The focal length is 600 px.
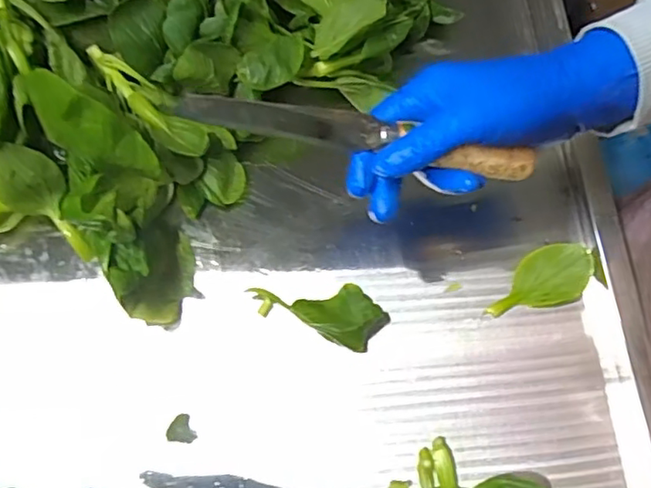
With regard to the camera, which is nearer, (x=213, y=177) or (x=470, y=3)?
(x=213, y=177)

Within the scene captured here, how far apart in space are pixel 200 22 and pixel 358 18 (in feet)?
0.369

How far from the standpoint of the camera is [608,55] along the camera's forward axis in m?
0.310

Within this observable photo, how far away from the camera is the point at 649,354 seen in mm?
400

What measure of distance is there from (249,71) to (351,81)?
0.084 meters

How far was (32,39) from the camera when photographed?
42.1 centimetres

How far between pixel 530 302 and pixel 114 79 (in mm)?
335

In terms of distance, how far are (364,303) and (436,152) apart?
0.431 feet

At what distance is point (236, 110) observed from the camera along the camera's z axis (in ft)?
1.030

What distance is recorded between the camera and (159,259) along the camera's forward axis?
16.63 inches

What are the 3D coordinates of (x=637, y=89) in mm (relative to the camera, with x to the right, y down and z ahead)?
(163, -80, 313)

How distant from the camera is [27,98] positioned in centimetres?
36.0

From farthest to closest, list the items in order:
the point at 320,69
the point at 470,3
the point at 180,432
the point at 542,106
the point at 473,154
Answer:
the point at 470,3
the point at 320,69
the point at 180,432
the point at 473,154
the point at 542,106

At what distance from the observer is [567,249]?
0.439m

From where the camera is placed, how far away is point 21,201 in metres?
0.410

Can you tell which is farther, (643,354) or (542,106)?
(643,354)

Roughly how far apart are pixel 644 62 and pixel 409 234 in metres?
0.253

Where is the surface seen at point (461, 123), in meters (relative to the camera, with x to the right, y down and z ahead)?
(0.070, -0.062, 0.309)

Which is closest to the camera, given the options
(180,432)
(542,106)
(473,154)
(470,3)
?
(542,106)

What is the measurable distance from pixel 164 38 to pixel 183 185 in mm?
102

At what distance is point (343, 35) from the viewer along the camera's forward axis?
43.8 centimetres

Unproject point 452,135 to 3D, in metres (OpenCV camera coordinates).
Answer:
(0.066, -0.056, 0.311)

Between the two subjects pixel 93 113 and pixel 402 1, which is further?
pixel 402 1
